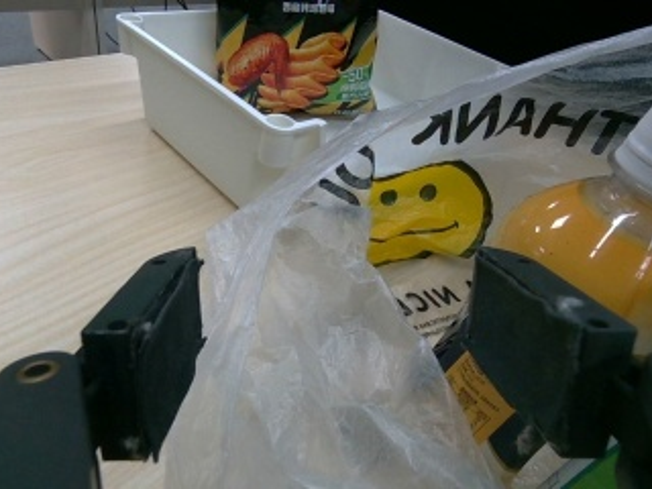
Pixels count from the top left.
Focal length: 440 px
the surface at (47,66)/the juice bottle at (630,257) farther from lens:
The surface at (47,66)
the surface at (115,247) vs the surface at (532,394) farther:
The surface at (115,247)
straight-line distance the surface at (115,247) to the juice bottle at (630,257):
0.245 m
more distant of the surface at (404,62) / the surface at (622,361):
The surface at (404,62)
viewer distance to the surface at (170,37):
0.346 m
